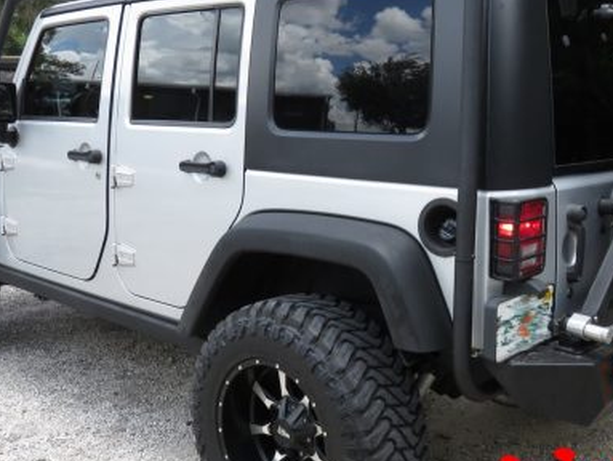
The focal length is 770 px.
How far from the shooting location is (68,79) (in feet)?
12.2

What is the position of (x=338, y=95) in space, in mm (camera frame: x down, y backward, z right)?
(-460, -2602, 109)

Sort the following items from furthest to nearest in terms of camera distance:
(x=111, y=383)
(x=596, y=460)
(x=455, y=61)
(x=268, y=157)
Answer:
(x=111, y=383) > (x=596, y=460) > (x=268, y=157) > (x=455, y=61)

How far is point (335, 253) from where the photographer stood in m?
2.45

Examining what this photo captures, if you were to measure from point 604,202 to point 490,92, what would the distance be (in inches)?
24.5

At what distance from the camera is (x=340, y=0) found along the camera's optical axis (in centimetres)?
258

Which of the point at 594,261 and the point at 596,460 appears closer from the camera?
the point at 594,261

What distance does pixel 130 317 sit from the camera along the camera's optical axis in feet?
11.2

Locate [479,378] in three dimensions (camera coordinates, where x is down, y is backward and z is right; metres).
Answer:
(0.45, -2.37, 0.53)

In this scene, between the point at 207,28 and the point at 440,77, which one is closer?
the point at 440,77

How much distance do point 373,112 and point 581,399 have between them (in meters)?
1.07

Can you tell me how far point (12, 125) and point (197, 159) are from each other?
1.51 metres

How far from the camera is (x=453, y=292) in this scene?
7.43 ft

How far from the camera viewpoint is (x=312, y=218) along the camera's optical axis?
8.57ft

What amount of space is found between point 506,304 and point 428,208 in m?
0.36

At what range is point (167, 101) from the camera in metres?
3.19

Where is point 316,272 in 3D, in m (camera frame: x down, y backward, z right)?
(0.16, -2.95, 0.04)

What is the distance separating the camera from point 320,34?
2641 millimetres

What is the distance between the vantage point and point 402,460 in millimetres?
2388

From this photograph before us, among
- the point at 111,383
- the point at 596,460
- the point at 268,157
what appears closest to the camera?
the point at 268,157

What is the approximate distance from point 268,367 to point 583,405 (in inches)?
40.8

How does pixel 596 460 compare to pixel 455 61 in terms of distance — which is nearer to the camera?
pixel 455 61

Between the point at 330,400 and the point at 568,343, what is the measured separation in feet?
2.48
